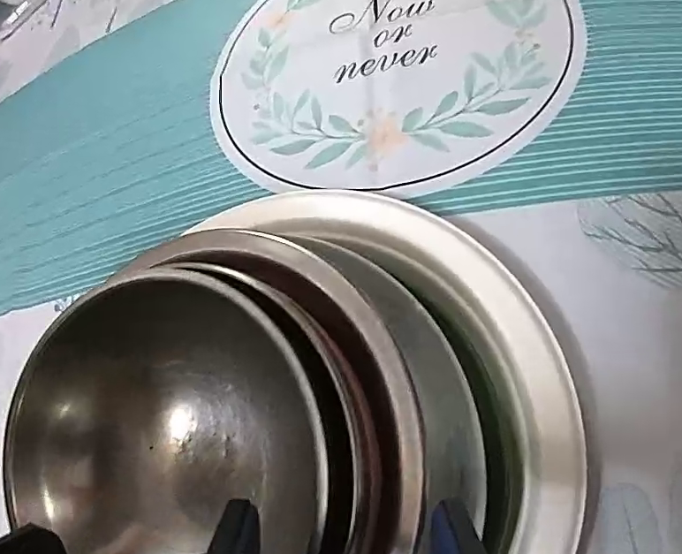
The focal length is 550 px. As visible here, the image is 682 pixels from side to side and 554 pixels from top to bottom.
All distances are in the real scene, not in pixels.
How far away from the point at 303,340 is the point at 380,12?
0.721 feet

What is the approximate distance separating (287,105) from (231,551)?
23.0cm

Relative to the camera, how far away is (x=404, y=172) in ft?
0.761

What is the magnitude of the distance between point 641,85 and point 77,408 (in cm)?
25.6

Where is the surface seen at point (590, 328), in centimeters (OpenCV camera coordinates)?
(9.1, 1.6, 18.2)

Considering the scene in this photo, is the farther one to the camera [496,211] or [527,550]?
[496,211]

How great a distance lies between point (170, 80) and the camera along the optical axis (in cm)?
32.0

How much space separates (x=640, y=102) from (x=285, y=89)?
0.175 metres

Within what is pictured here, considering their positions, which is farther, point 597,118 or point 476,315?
point 597,118

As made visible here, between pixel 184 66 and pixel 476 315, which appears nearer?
pixel 476 315

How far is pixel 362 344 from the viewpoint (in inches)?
5.28

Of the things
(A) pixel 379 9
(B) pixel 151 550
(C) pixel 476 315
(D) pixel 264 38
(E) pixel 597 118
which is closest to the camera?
(B) pixel 151 550

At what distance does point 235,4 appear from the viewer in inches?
12.81

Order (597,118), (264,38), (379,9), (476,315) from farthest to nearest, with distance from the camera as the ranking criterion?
1. (264,38)
2. (379,9)
3. (597,118)
4. (476,315)

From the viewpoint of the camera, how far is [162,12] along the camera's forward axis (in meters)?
0.358

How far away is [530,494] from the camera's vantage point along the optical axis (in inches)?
6.11

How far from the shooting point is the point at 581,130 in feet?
0.686

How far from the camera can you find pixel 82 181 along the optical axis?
1.051 ft

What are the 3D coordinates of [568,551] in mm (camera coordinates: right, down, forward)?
(72, 84, 143)

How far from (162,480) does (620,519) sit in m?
0.152

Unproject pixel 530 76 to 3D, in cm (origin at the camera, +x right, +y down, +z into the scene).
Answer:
(8.5, -9.5, 22.7)

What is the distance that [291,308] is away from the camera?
0.446ft

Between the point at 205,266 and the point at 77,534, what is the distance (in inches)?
3.59
